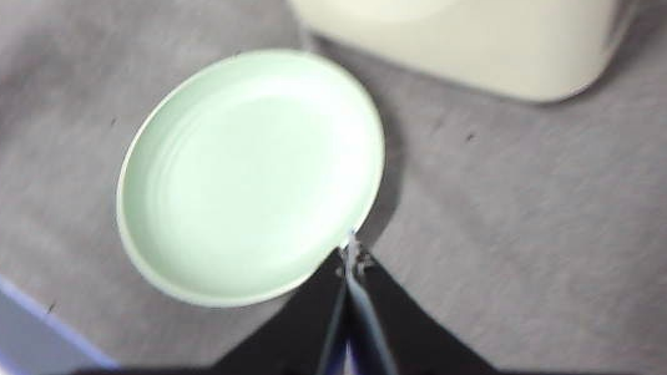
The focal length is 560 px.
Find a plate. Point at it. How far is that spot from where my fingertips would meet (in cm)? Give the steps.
Where the fingertips would meet: at (349, 261), depth ~ 13.4 cm
Plate: at (249, 176), depth ~ 41.6 cm
Forward = object depth - fingertip depth = 41.6 - 13.4 = 28.2 cm
Right of the fingertips ~ -7.4 cm
Down from the fingertips ~ -0.8 cm
Total distance = sqrt(forward**2 + right**2 + down**2) = sqrt(28.2**2 + (-7.4)**2 + (-0.8)**2) = 29.2 cm
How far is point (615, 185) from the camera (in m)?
0.36
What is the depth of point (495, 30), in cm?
33.0
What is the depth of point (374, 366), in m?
0.09
